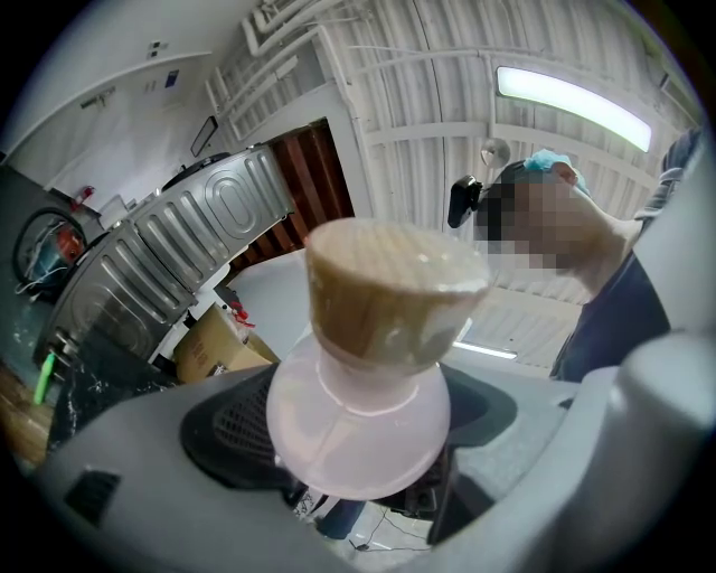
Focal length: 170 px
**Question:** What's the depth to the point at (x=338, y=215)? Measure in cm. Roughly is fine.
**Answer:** 182 centimetres

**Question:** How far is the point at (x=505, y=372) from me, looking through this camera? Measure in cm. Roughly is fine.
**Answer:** 233 centimetres

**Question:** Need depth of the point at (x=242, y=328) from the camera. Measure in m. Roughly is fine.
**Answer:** 0.89 metres

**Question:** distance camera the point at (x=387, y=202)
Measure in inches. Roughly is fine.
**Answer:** 65 inches

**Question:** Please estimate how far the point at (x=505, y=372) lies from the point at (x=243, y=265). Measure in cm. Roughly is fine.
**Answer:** 481 centimetres

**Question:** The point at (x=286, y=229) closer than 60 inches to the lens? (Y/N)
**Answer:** N

